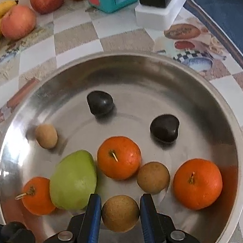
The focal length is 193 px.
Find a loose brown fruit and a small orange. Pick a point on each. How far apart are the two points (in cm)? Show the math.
Loose brown fruit: pixel (153, 177), depth ≈ 14.9 cm
Small orange: pixel (38, 195), depth ≈ 15.6 cm
Gap across the image ≈ 10.0 cm
Depth gap = 15.6 − 14.9 = 0.7 cm
Distance = √(gap across the image² + depth gap²) = √(10.0² + 0.7²) = 10.0 cm
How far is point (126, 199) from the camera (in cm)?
12.3
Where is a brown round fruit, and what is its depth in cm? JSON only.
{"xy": [120, 213], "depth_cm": 11.7}
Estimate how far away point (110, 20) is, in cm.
25.4
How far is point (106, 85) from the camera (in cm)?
20.5
